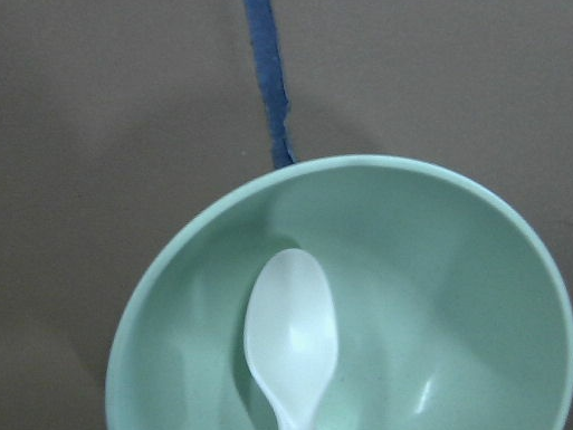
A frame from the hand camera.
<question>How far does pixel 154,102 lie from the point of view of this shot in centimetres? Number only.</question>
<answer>17.8</answer>
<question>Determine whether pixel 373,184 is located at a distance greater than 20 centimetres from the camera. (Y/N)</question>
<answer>N.</answer>
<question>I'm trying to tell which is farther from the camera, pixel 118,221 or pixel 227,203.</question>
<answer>pixel 118,221</answer>
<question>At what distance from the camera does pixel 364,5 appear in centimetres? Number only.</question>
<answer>18.0</answer>
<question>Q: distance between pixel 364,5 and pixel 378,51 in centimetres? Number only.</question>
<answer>1.7</answer>
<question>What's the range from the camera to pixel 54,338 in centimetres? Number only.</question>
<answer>19.0</answer>
